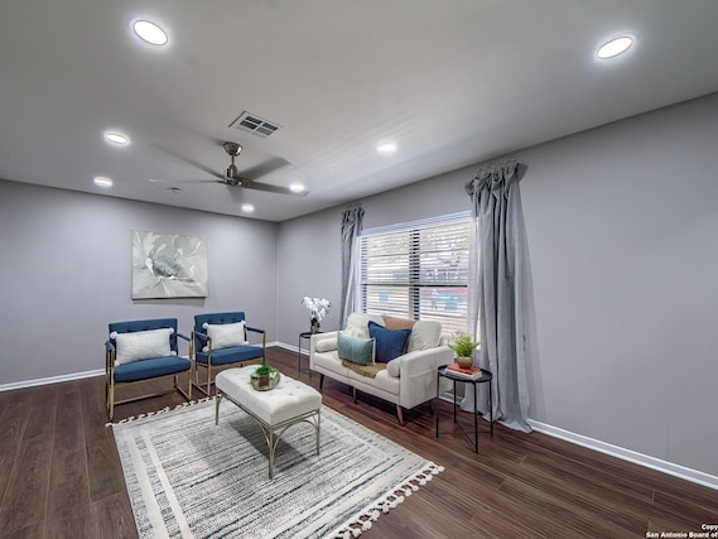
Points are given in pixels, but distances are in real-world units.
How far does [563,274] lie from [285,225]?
4.89 meters

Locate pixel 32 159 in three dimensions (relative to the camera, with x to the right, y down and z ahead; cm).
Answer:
(-342, -115, 310)

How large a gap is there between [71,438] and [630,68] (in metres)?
4.97

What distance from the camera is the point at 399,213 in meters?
4.17

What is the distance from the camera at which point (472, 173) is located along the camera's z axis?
3.40m

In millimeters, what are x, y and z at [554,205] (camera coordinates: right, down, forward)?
(1769, -586, 2825)

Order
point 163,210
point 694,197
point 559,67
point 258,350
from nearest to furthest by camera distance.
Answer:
point 559,67 < point 694,197 < point 258,350 < point 163,210

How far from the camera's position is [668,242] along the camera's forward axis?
7.55 feet

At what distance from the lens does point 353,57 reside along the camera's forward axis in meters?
1.74

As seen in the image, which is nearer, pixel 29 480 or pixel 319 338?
pixel 29 480

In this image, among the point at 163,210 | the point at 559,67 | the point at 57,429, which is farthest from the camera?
the point at 163,210

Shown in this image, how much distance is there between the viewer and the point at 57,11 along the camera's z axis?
1.39m

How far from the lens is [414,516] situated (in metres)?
1.83

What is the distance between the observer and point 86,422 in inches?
113

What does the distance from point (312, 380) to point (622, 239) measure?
3.69 metres

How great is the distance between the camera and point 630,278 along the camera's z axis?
2448 mm

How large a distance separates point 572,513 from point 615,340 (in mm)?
1333

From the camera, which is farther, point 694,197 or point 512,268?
point 512,268

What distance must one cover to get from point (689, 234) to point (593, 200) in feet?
2.09

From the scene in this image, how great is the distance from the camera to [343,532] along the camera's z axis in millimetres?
1693

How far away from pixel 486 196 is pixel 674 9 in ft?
5.91

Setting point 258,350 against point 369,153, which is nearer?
point 369,153

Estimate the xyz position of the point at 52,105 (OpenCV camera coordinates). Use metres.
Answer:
(-2.22, -1.18, 2.14)
